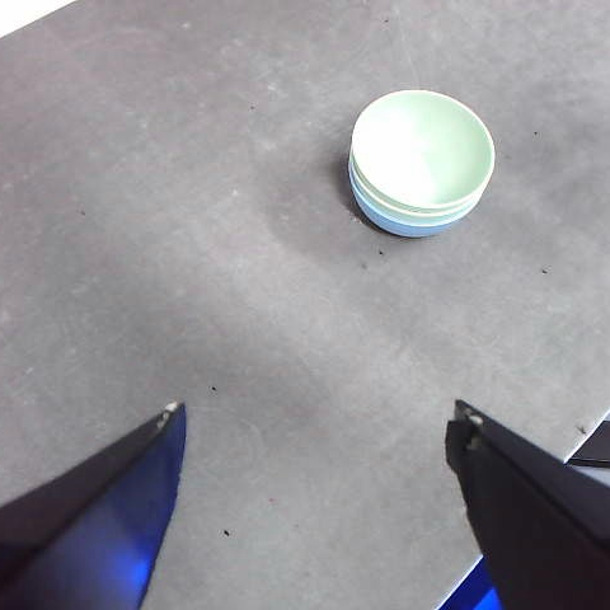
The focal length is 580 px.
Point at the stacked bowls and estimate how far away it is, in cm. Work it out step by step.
Position in the image: (422, 163)
Edges: (421, 90), (421, 237)
Span in the image = 237 − 90 = 147 px
True span ≈ 16.3 cm
Depth = focal length × true span ÷ span in the image = 580 × 16.3 ÷ 147 = 64.3 cm
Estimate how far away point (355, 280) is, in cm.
58.5
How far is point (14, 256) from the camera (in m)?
0.585
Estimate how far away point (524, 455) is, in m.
0.102
